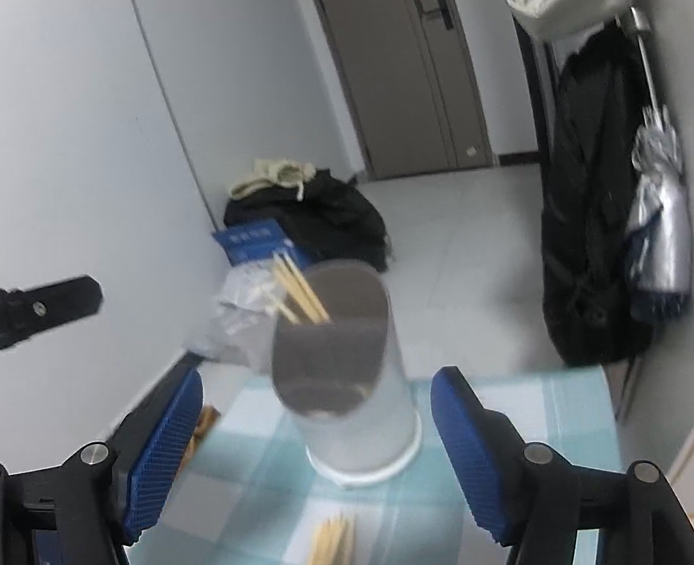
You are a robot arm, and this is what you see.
The surface at [119, 137] nearer to the lens than the holder near [341, 368]? (yes/no)
Answer: no
Less than 200 in from the camera: is that where the surface at [321, 8] is? (yes/no)
Answer: yes
If you measured straight from the surface at [321, 8] to the holder near [341, 368] with a ruler, what would you get? (in inches) Answer in a sentence.
Answer: The distance from the surface at [321, 8] to the holder near [341, 368] is 99.5 in.
Okay, the surface at [392, 116] versus the surface at [275, 479]: which one's closer to the camera? Answer in a sentence.
Answer: Of the surface at [392, 116] and the surface at [275, 479], the camera is closer to the surface at [275, 479].
Check: the surface at [406, 546] nearer than 20 in to camera? (yes/no)
Answer: yes
